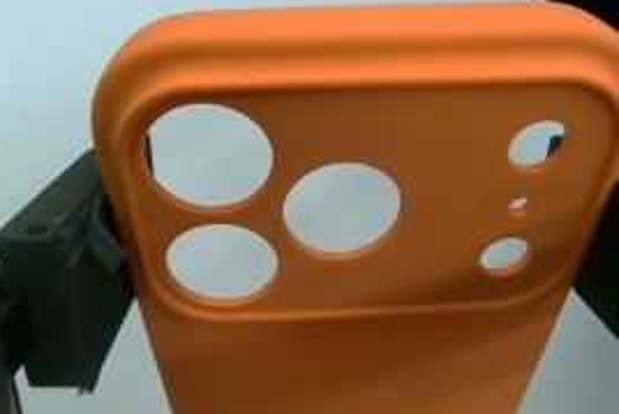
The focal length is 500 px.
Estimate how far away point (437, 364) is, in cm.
9.5
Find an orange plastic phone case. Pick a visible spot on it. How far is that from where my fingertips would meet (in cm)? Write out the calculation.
Where the fingertips would meet: pixel (340, 166), depth ≈ 11.2 cm
Orange plastic phone case: pixel (386, 341), depth ≈ 9.1 cm
Ahead = object depth - fingertip depth = 9.1 - 11.2 = -2.1 cm
Right of the fingertips ≈ 0.7 cm
Down from the fingertips ≈ 3.1 cm
Total distance = √(ahead² + right² + down²) = √((-2.1)² + 0.7² + 3.1²) = 3.8 cm
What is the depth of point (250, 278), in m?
0.225
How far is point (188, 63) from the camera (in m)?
0.064
